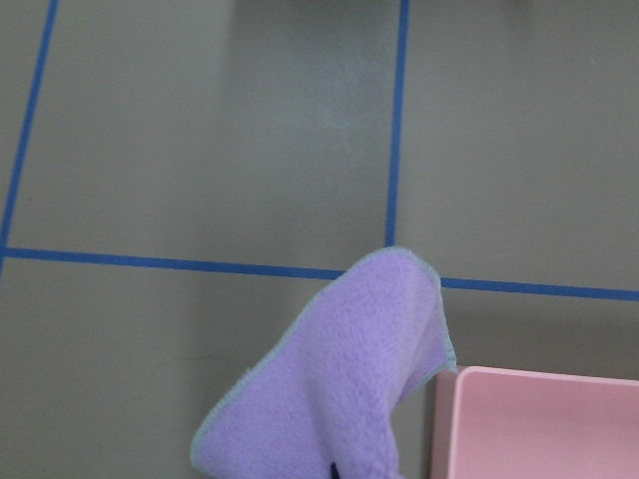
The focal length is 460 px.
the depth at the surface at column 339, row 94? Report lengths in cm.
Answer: The picture puts the surface at column 339, row 94 at a depth of 50.4 centimeters.
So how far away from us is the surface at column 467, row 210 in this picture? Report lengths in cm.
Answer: From the viewpoint of this photo, the surface at column 467, row 210 is 48.2 centimeters away.
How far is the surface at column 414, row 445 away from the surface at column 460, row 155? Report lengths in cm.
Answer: The real-world distance between the surface at column 414, row 445 and the surface at column 460, row 155 is approximately 29.8 centimeters.
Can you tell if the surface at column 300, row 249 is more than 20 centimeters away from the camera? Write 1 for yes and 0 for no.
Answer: 1
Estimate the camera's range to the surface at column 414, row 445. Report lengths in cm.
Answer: Measured from the camera, the surface at column 414, row 445 is 44.4 centimeters away.
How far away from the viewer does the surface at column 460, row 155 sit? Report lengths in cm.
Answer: The surface at column 460, row 155 sits 49.2 centimeters from the camera.
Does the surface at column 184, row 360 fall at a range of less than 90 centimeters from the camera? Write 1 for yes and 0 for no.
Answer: 1
